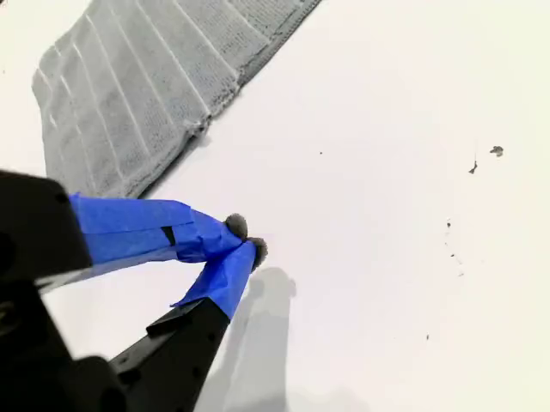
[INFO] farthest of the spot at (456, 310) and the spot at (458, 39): the spot at (458, 39)
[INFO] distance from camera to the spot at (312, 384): 13 centimetres
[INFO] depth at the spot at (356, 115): 16 centimetres
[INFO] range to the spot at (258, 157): 19 centimetres
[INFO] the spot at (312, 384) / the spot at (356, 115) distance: 11 centimetres
